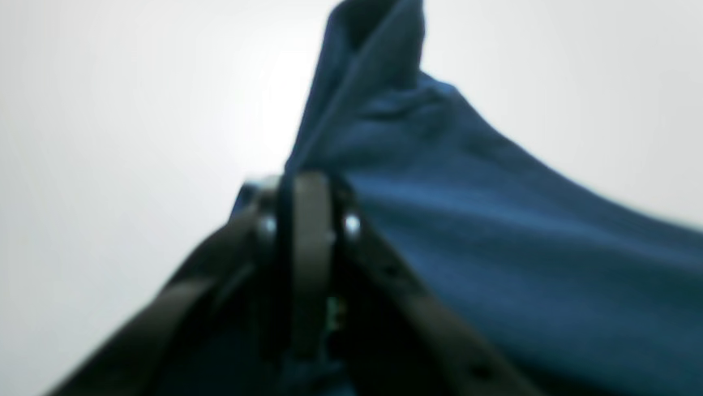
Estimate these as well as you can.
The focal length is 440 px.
- depth of the spot at pixel x=210, y=142
I need it in mm. Use a full sentence.
- The depth of the spot at pixel x=210, y=142 is 168 mm.
- How much distance separates the camera from the spot at pixel x=281, y=156 (mm)? Use a full sentence.
- Seen from the camera, the spot at pixel x=281, y=156 lies at a depth of 171 mm.
- how far is the spot at pixel x=293, y=62 from the spot at pixel x=192, y=153 in real life
I need it in mm. Use a full sentence.
- The distance of the spot at pixel x=192, y=153 from the spot at pixel x=293, y=62 is about 57 mm.
- I want to know how far the spot at pixel x=192, y=93 is from the camera. I need it in mm. Use a full sentence.
- The camera's distance to the spot at pixel x=192, y=93 comes out to 174 mm.
- Could you estimate how far the spot at pixel x=192, y=153 is from the camera (mm)? Use a full sentence.
- The camera's distance to the spot at pixel x=192, y=153 comes out to 165 mm.
